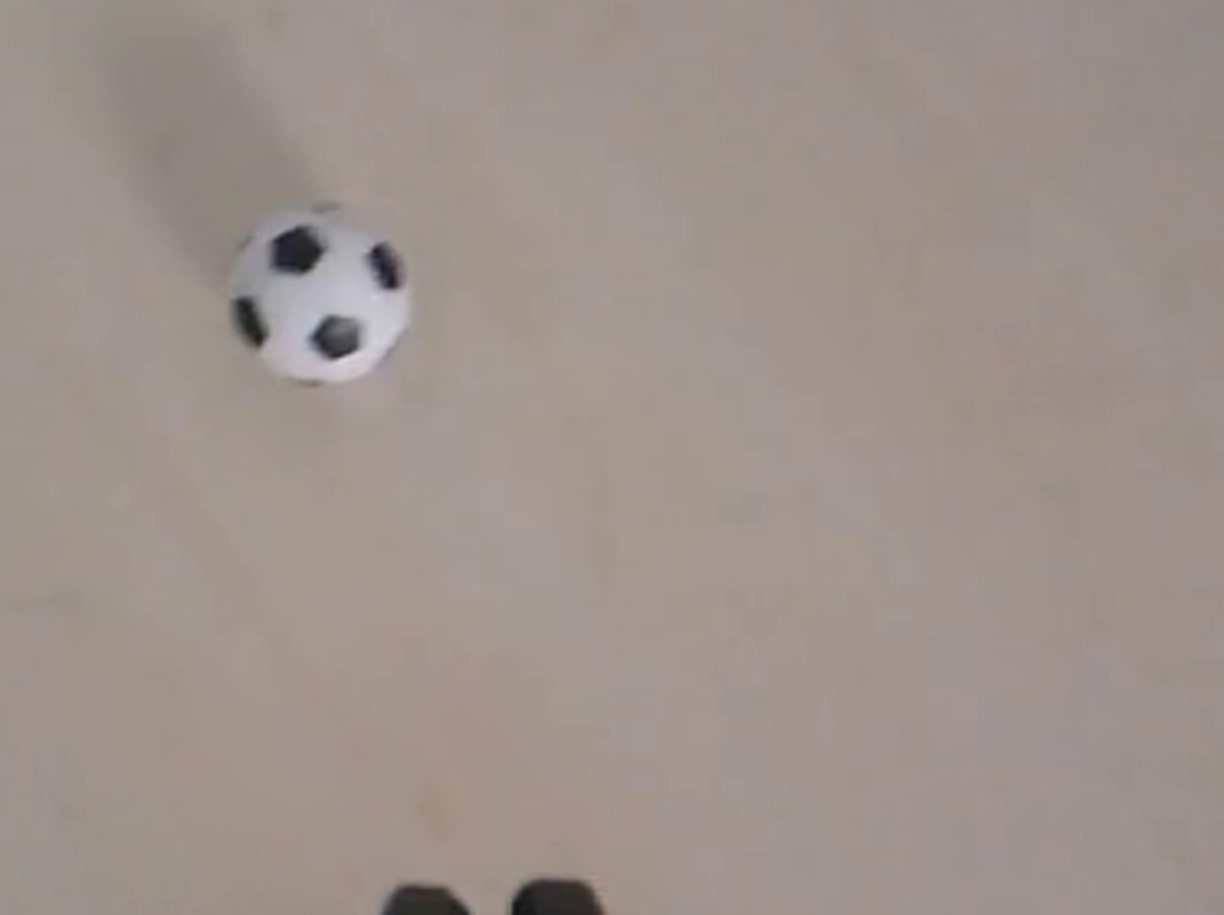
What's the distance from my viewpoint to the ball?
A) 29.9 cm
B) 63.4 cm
A)

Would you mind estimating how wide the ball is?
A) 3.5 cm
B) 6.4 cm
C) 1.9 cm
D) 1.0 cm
A)

